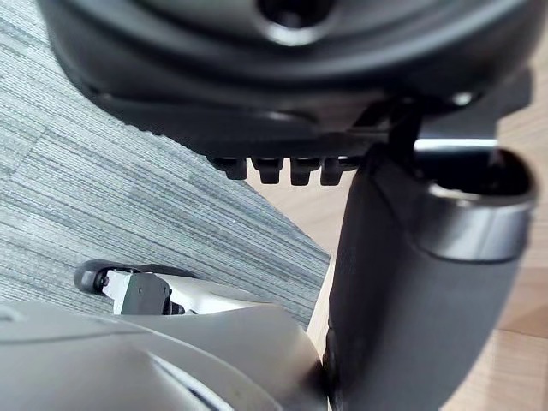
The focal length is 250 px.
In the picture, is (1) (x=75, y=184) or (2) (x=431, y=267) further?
(1) (x=75, y=184)

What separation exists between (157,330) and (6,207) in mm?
510

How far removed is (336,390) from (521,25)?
9.0cm

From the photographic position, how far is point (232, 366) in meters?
0.069

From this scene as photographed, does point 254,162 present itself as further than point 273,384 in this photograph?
Yes

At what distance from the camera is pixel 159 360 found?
0.203 ft

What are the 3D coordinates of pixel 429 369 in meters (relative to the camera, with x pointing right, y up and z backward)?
(0.029, -0.031, -0.052)

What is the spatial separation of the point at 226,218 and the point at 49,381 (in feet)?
1.593

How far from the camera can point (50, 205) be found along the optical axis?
0.412 metres

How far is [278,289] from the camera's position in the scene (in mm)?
560

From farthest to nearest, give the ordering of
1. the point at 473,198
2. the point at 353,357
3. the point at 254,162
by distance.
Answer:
the point at 254,162 → the point at 353,357 → the point at 473,198

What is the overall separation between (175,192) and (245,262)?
0.195 metres

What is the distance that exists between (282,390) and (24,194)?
20.98 inches

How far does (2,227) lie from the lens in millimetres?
385

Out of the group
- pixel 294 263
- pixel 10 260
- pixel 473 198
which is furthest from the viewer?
pixel 294 263

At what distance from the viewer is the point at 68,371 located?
0.165 ft

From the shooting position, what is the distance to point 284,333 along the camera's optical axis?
3.98 inches

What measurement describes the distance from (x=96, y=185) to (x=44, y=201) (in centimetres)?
7.6

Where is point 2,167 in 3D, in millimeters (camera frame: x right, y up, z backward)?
(-443, 80, -390)

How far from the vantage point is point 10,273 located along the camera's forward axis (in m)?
0.385

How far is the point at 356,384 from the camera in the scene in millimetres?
64

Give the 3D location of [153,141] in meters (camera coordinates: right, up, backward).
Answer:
(-0.248, 0.145, -0.482)
